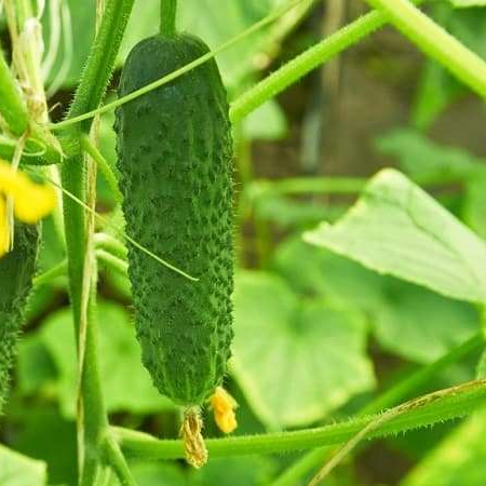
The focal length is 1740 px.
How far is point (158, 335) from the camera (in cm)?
52.6
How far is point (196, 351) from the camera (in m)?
0.523
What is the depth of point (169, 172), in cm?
51.1
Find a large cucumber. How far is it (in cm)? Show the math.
Location: (177, 216)
Edge pixels: (167, 38), (193, 407)
Size in pixels = sqrt((193 - 167)^2 + (407 - 38)^2) = 370 px
True size: about 11.0 cm
Depth = focal length * true size / size in pixels = 1740 * 11.0 / 370 = 51.7 cm
